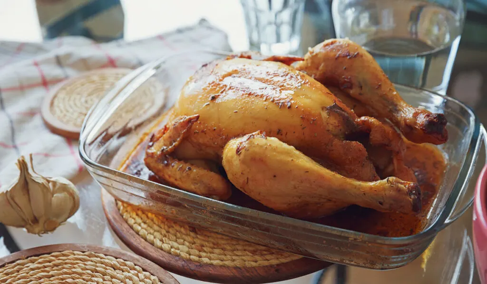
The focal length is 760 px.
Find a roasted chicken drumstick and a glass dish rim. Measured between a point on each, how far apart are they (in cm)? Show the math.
Roasted chicken drumstick: pixel (307, 181), depth ≈ 53.1 cm
Glass dish rim: pixel (254, 213), depth ≈ 53.6 cm
Difference across the image ≈ 4.4 cm
Depth difference = 53.6 - 53.1 = 0.5 cm
Total distance = √(difference across the image² + depth difference²) = √(4.4² + 0.5²) = 4.4 cm
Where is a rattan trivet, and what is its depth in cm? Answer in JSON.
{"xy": [88, 93], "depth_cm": 78.5}
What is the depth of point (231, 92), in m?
0.580
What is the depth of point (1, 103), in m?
0.780
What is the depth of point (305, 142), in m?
0.559
